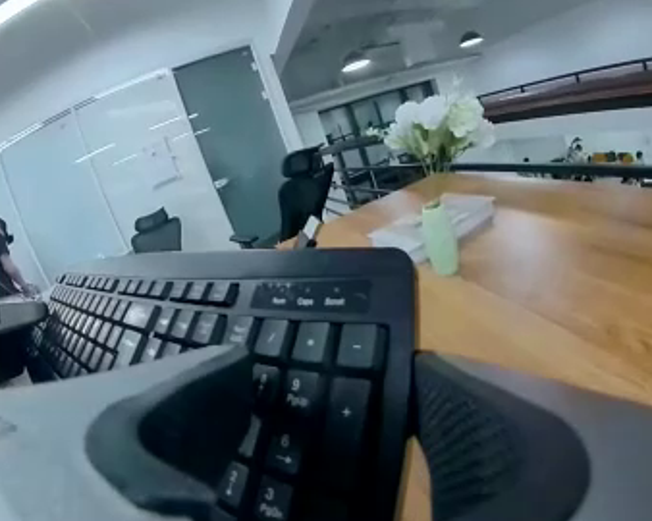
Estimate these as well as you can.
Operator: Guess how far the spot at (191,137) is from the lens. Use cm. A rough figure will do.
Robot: It's roughly 265 centimeters from the lens.
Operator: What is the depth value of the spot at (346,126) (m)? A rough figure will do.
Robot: The camera is 5.99 meters from the spot at (346,126).
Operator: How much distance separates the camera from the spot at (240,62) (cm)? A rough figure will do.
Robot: Looks like 255 centimeters.
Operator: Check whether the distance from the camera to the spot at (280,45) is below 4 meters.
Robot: Yes.
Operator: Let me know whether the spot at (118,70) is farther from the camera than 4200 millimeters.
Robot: No.
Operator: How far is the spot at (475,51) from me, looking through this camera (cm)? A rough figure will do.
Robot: I'd estimate 477 centimeters.
